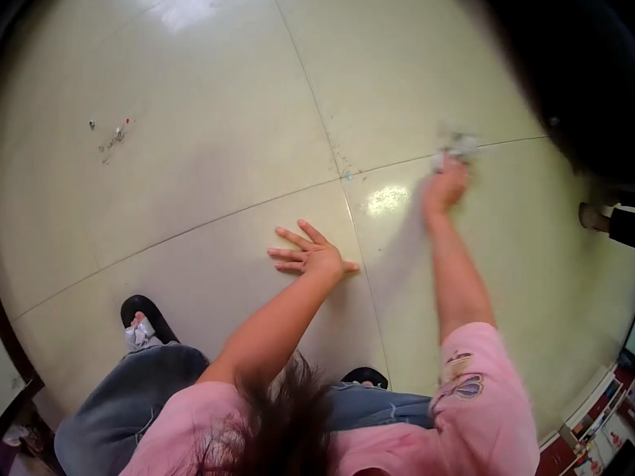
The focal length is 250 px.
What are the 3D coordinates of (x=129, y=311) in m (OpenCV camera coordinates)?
(-0.418, 0.159, 0.425)

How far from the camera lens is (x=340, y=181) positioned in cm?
43.8

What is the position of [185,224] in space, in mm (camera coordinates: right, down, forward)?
(-258, -29, 442)

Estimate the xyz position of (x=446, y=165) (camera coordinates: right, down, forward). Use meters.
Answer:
(0.246, -0.141, 0.422)

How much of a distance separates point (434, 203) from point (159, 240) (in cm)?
53.9

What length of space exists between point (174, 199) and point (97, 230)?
0.244 metres

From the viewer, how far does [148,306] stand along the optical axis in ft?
1.443

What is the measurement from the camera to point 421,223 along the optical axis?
1.475ft

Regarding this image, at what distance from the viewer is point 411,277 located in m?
0.469

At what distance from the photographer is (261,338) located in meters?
0.255

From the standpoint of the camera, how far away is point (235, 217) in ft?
1.451

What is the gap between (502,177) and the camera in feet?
1.407

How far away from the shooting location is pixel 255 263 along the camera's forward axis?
45.7 cm

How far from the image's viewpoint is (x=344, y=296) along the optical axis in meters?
0.497

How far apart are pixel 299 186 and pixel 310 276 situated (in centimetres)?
17.0
